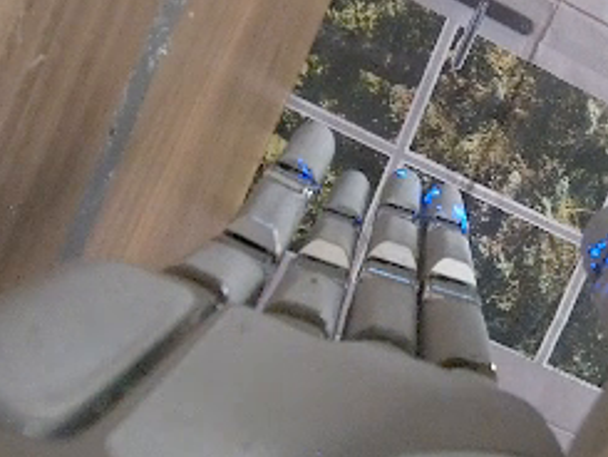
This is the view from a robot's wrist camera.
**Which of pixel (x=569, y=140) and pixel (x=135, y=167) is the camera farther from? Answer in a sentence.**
Seen from the camera, of pixel (x=569, y=140) and pixel (x=135, y=167) the further one is pixel (x=569, y=140).

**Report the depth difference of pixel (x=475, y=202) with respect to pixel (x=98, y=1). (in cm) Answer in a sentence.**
Along the viewing axis, pixel (x=475, y=202) lies beyond pixel (x=98, y=1) by 29.5 centimeters.

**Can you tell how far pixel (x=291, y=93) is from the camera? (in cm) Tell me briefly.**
Pixel (x=291, y=93) has a depth from the camera of 50.5 centimeters.

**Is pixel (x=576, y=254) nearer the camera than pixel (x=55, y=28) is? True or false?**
false

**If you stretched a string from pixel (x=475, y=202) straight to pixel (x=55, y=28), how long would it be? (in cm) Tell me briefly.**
The distance of pixel (x=475, y=202) from pixel (x=55, y=28) is about 38.1 centimeters.

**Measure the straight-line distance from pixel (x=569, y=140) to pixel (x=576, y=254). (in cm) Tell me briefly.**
The straight-line distance between pixel (x=569, y=140) and pixel (x=576, y=254) is 10.1 centimeters.

